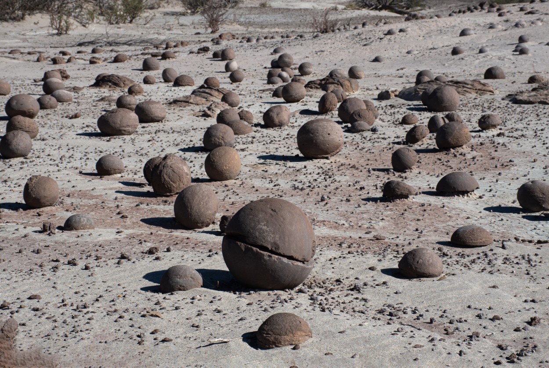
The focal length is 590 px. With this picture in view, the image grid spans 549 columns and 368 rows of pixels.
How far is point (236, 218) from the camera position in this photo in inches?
202

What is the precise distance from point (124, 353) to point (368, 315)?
191cm

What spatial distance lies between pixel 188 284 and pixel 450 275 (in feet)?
8.21

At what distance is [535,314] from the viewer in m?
4.82

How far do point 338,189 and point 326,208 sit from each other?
39.4 inches

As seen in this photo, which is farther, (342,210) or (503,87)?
(503,87)

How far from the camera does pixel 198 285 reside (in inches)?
206

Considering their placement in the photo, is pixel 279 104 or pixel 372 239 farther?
pixel 279 104

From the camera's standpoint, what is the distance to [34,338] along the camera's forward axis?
4410 millimetres

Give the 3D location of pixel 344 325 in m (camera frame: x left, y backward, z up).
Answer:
(-0.54, -4.54, -1.08)

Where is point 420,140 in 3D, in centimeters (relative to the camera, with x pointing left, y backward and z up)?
(-279, -1140, 84)

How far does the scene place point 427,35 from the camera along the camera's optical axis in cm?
2311

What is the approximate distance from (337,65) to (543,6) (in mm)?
11838

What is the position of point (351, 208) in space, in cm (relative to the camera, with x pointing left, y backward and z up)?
(-103, -791, -33)

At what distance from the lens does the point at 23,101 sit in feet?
42.5

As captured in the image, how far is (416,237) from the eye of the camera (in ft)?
22.7

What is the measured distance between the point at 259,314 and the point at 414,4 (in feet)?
122

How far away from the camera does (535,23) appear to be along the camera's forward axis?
2288 centimetres

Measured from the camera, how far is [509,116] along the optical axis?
515 inches

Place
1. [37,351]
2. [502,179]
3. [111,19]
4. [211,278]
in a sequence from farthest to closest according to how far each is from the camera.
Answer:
1. [111,19]
2. [502,179]
3. [211,278]
4. [37,351]

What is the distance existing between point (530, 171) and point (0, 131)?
33.5ft

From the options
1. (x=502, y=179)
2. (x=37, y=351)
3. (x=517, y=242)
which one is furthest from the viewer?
(x=502, y=179)

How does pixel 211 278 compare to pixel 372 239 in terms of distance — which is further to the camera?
pixel 372 239
